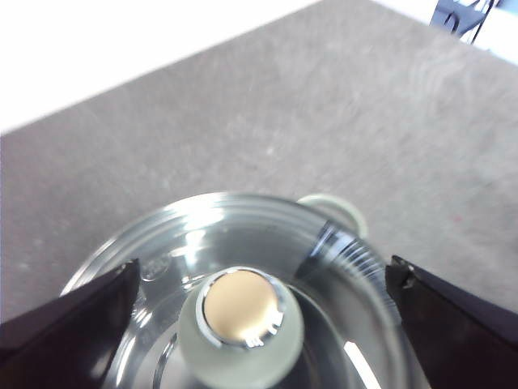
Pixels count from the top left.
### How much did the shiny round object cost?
Can't tell from the photo.

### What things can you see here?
A shiny round lid-like object with a knob on top, a pale loop beside it, a grey surface, two dark gripper fingers and something blue in the top corner.

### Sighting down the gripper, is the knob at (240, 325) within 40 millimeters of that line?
No

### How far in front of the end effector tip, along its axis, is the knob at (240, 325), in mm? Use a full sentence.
Depth-wise, along the approach, the knob at (240, 325) lies in front of the fingers by 38 millimeters.

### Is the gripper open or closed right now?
It is open, with a wide gap between its two dark fingers.

